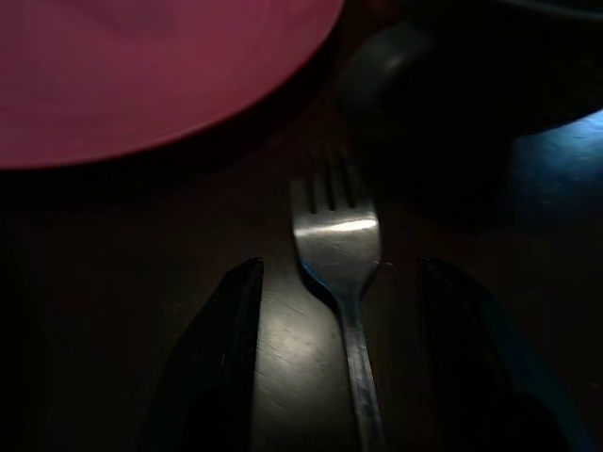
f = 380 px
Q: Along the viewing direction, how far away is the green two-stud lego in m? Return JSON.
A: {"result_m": null}
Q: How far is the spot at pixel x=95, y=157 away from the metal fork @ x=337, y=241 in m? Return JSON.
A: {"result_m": 0.067}
